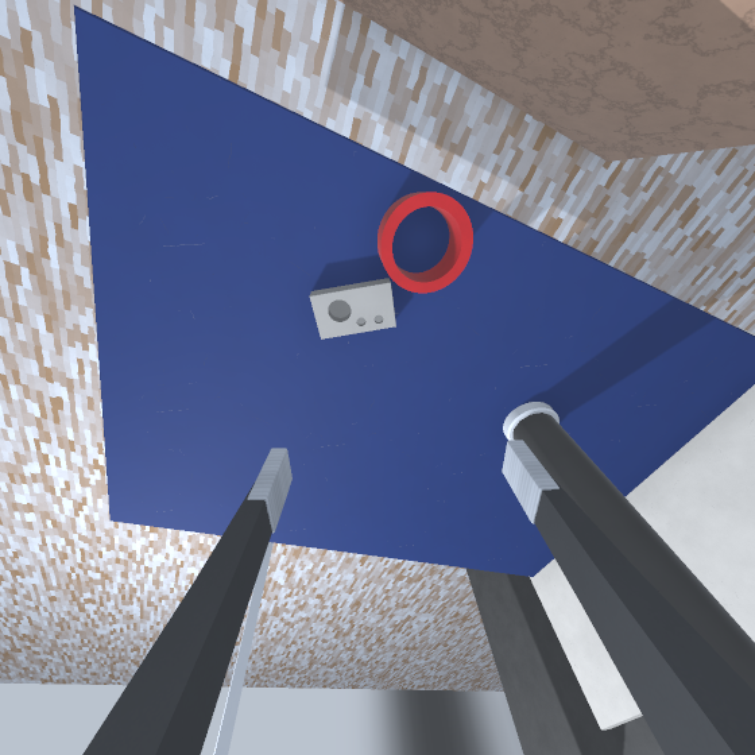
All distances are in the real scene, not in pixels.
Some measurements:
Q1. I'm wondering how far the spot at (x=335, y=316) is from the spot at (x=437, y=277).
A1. ~14.0 centimetres.

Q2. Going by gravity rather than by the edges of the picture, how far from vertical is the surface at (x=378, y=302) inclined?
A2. ~90 degrees.

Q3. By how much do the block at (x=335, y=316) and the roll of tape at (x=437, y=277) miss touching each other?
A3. ~0.6 centimetres.

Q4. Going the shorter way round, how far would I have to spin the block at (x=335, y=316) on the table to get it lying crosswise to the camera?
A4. ~8 degrees.

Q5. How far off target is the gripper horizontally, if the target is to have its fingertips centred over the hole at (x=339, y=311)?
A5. ~4.0 centimetres.

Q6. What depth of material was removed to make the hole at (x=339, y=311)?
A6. ~1.5 centimetres.

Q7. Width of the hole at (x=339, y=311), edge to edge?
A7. ~2.9 centimetres.

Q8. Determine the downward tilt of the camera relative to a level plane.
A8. ~58 degrees.

